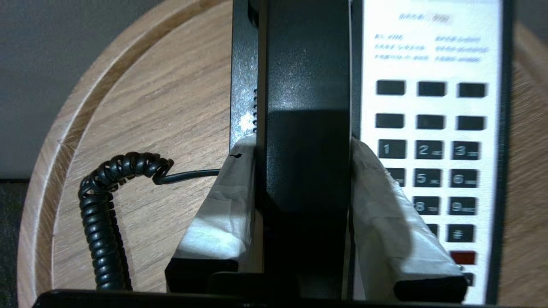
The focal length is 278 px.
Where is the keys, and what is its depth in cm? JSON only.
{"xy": [428, 149], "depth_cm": 14.5}
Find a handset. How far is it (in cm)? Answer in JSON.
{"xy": [306, 77], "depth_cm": 11.9}
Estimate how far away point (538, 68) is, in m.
0.192
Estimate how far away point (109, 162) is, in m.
0.181
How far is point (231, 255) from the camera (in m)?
0.076
